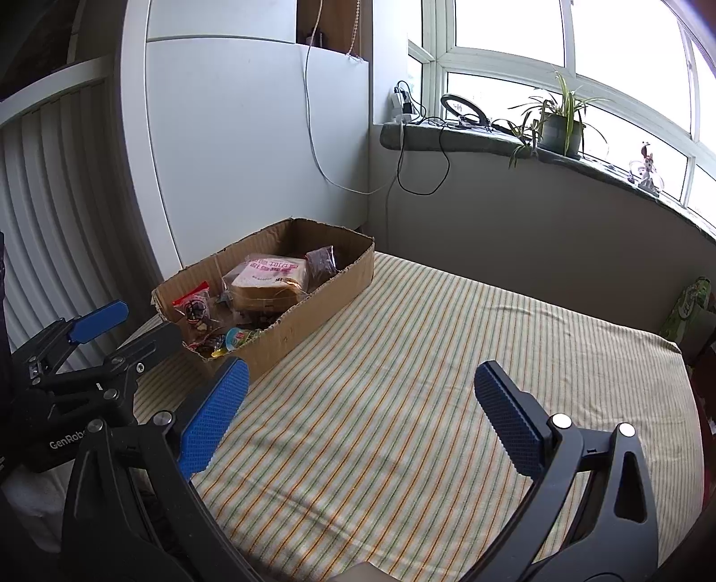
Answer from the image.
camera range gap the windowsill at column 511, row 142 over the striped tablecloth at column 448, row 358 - 27.4 cm
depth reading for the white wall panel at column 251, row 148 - 41.4 cm
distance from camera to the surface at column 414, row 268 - 41.7 cm
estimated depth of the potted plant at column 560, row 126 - 47.0 cm
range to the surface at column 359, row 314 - 33.6 cm
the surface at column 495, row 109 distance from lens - 107.3 cm
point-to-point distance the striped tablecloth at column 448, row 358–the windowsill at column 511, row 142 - 58.7 cm
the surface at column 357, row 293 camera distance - 36.0 cm
